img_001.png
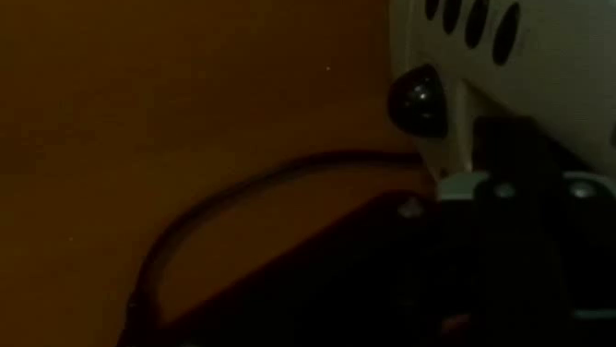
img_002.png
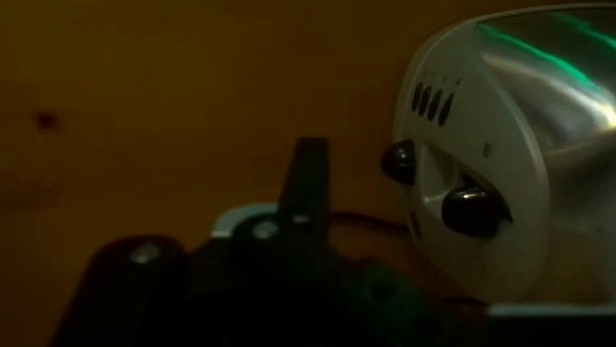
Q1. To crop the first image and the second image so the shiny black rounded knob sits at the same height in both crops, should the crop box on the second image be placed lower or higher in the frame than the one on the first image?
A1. Lower

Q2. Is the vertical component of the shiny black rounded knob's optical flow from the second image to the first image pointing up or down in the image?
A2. Up

